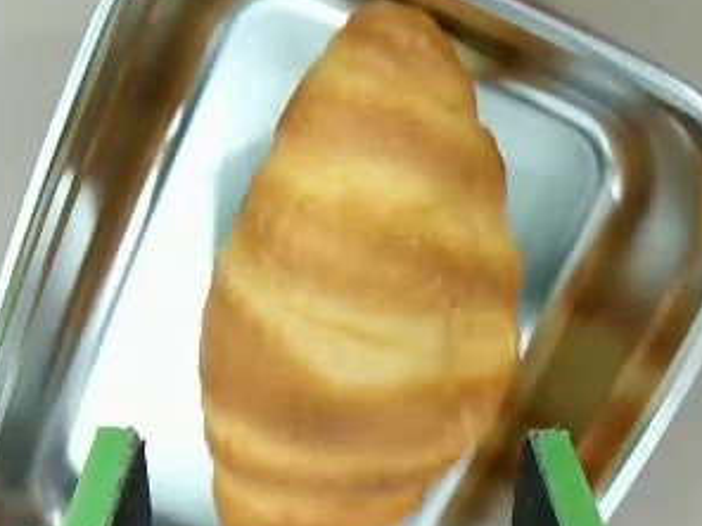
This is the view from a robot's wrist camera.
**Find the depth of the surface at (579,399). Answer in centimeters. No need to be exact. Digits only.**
19

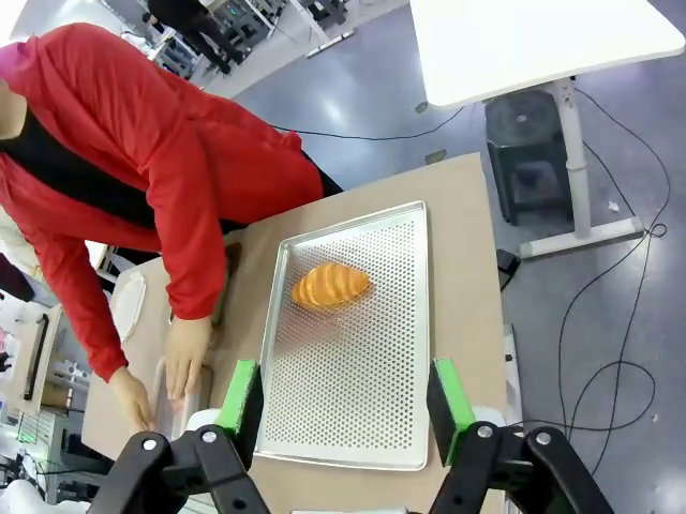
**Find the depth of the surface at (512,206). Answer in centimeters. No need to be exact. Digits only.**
139

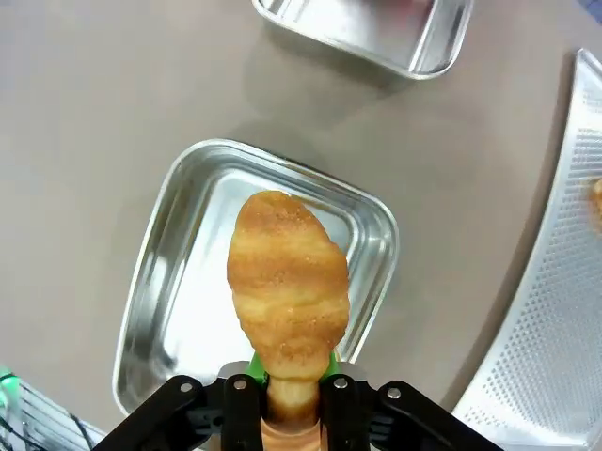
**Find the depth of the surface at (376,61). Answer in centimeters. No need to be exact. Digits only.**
17

